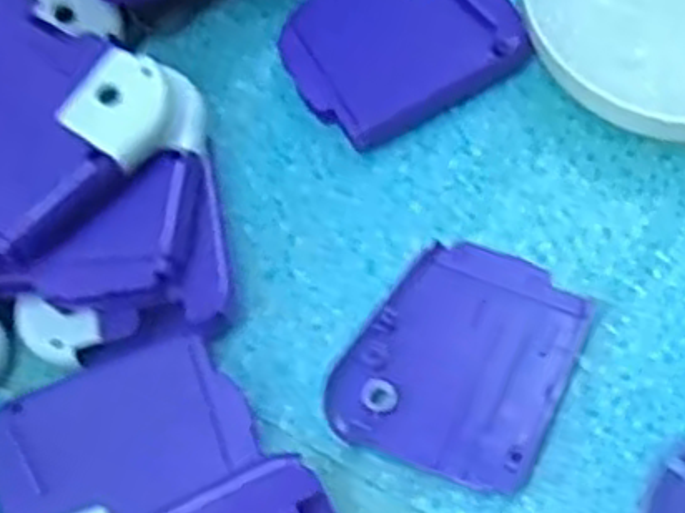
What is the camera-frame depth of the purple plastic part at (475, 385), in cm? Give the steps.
Opposite edges: (506, 254), (420, 473)
Physical size parallel to the image plane ≈ 5.8 cm
Size in the image = √((506 - 420)² + (473 - 254)²) = 235 px
Focal length ≈ 1070 px
Depth = focal length · physical size / size in the image = 1070 · 5.8 / 235 = 26.4 cm
